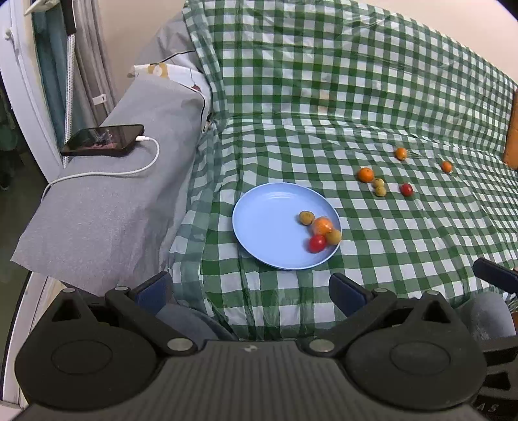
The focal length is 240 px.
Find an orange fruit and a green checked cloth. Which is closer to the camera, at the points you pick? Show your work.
Orange fruit: pixel (322, 225), depth ≈ 41.0 cm
Green checked cloth: pixel (319, 88), depth ≈ 66.4 cm
Compare the depths: 41.0 < 66.4
Closer to the camera: orange fruit
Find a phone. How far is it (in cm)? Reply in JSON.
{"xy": [116, 141], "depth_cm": 32.7}
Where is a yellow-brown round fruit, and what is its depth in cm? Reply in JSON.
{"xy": [306, 217], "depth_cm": 43.6}
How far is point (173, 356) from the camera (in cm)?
5.4
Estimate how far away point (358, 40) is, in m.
0.549
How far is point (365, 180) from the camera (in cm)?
53.4
